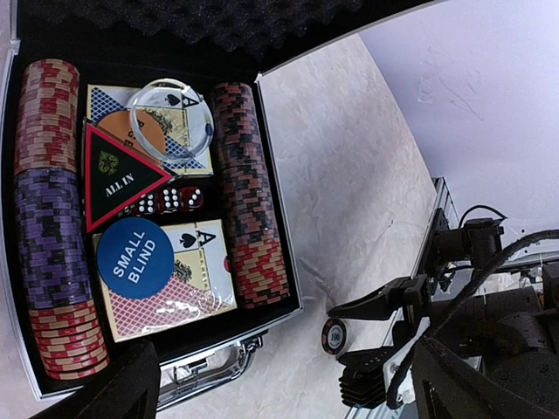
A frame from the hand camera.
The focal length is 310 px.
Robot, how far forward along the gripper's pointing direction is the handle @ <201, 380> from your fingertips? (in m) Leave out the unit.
0.062
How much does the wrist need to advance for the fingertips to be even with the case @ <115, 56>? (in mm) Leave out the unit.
132
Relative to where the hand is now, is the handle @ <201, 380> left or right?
left
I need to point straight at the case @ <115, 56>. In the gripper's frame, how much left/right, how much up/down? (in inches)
left 4.3, up 4.1
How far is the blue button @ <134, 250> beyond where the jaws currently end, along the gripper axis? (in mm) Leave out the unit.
76
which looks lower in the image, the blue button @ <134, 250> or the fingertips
the fingertips
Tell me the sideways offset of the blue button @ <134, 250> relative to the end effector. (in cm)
left 8.6
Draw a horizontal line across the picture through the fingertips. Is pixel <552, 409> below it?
yes
